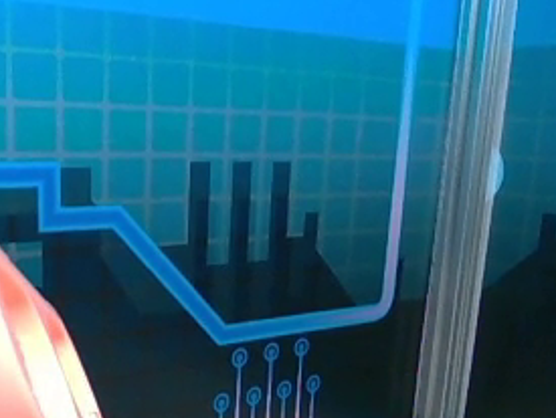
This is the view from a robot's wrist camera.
the spot at pixel (x=195, y=5) observed depth: 24.6 in
deeper of the spot at pixel (x=352, y=85) and the spot at pixel (x=1, y=112): the spot at pixel (x=352, y=85)
camera range to the spot at pixel (x=371, y=5): 29.4 in
distance the spot at pixel (x=247, y=227) to the spot at pixel (x=148, y=93): 5.8 in
the spot at pixel (x=148, y=93) camera range: 23.8 in
real distance the spot at pixel (x=195, y=5) to the spot at pixel (x=371, y=5): 7.5 in
camera depth of the spot at pixel (x=247, y=227): 26.8 in
